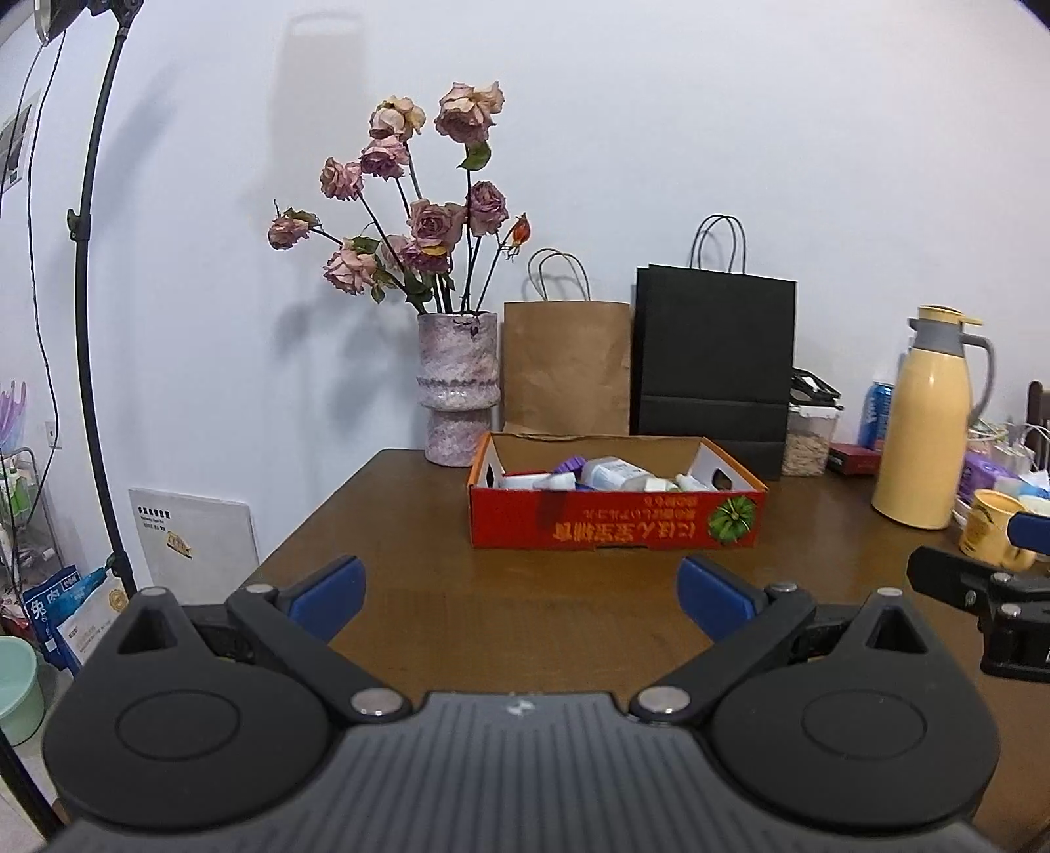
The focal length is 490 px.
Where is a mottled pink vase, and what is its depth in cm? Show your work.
Position in the image: (457, 344)
Edge pixels: (457, 314), (459, 467)
Size in the image = √((459 − 457)² + (467 − 314)²) = 153 px
Real size ≈ 23.3 cm
Depth = focal length × real size ÷ size in the image = 490 × 23.3 ÷ 153 = 74.6 cm
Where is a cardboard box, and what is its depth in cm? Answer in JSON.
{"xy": [504, 520], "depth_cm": 49.6}
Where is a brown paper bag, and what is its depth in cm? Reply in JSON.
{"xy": [566, 353], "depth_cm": 75.5}
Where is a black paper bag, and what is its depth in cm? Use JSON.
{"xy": [713, 348], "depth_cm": 69.2}
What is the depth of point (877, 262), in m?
0.723
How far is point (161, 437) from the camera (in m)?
0.913
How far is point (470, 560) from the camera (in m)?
0.485
